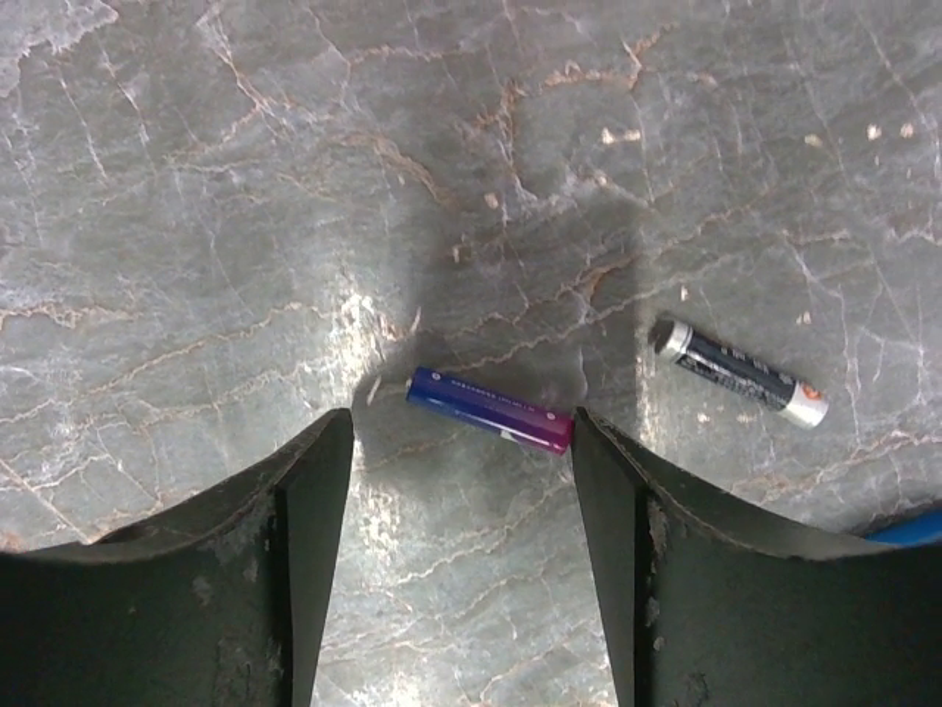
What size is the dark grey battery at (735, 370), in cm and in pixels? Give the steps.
True size ≈ 4.4 cm
Edge pixels: (654, 330), (824, 415)
Apparent size = √((824 − 654)² + (415 − 330)²) = 190 px
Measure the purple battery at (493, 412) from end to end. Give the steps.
True size ≈ 4.4 cm
Edge pixels: (409, 383), (570, 439)
Apparent size = √((570 − 409)² + (439 − 383)²) = 170 px
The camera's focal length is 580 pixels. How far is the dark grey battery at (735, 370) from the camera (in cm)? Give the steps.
Depth = focal length × true size / apparent size = 580 × 4.4 / 190 = 13.4 cm
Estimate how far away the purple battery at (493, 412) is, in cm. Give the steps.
Depth = focal length × true size / apparent size = 580 × 4.4 / 170 = 15.0 cm
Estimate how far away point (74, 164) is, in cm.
15.1
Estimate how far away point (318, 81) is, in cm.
14.1
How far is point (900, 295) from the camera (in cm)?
13.9
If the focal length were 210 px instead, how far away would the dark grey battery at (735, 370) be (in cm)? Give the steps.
Depth = focal length × true size / apparent size = 210 × 4.4 / 190 = 4.9 cm
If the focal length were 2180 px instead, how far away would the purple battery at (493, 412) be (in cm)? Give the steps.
Depth = focal length × true size / apparent size = 2180 × 4.4 / 170 = 56.4 cm
